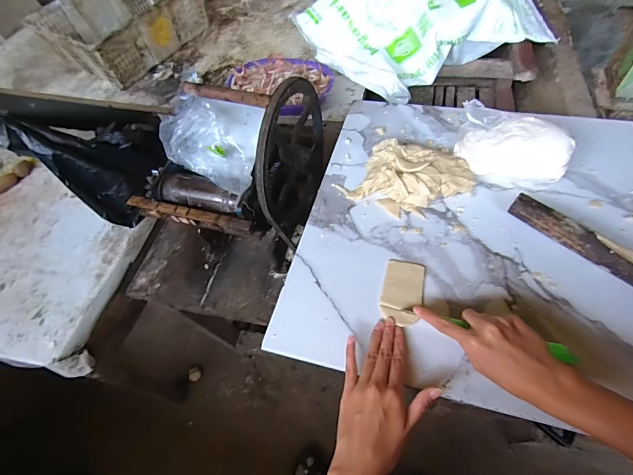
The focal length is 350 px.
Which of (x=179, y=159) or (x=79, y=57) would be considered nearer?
(x=179, y=159)

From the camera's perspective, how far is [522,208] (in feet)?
1.50

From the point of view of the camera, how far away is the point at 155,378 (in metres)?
1.27

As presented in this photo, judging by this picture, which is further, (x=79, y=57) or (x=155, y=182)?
(x=79, y=57)

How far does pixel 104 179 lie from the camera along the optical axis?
0.82m

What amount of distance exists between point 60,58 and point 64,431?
119.3 centimetres

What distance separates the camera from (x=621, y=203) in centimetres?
46.6

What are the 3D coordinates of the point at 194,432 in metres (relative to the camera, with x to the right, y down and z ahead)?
(-0.400, 0.647, 1.245)

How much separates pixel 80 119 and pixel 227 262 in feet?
3.90

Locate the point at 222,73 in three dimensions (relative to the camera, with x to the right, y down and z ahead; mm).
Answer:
(-308, -544, 1141)

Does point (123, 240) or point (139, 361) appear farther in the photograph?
point (139, 361)

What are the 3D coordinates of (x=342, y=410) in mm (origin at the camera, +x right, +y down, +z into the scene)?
(29, 182, 381)

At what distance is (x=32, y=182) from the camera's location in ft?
3.43

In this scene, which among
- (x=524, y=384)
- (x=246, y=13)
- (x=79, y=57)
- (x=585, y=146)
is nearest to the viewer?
(x=524, y=384)

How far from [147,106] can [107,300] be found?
63.0cm

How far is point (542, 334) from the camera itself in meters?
0.41

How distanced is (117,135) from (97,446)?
97.1 cm

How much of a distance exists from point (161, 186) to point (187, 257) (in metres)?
0.25

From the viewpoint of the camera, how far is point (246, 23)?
126.3cm

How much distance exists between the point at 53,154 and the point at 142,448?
0.96 meters

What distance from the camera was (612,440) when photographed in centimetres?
28.9

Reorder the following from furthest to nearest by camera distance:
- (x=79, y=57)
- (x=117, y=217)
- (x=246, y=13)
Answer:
(x=246, y=13) > (x=79, y=57) > (x=117, y=217)

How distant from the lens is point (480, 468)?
1.07 m
